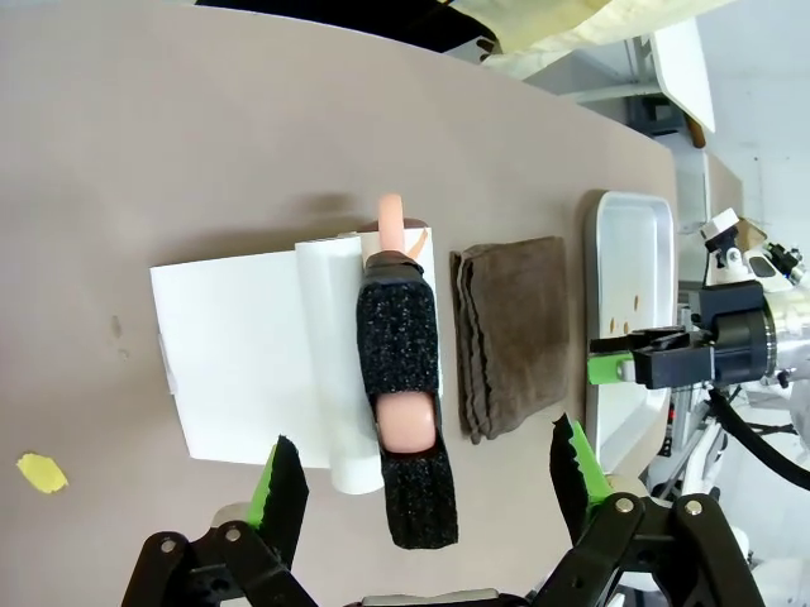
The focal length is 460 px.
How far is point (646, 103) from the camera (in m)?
2.734
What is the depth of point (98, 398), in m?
0.186
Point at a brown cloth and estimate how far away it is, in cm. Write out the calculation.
Location: (510, 290)
Endpoints: (506, 244), (518, 425)
Size in pixels = sqrt((518 - 506)^2 + (425 - 244)^2) = 181 px
Actual size: about 16.6 cm
Depth = focal length * actual size / size in pixels = 460 * 16.6 / 181 = 42.2 cm
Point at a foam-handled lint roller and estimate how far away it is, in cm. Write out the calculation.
Location: (398, 334)
Endpoints: (363, 377), (438, 369)
Size in pixels = sqrt((438 - 363)^2 + (377 - 369)^2) = 75 px
Actual size: about 1.9 cm
Depth = focal length * actual size / size in pixels = 460 * 1.9 / 75 = 11.7 cm
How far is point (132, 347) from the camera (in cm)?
19.7
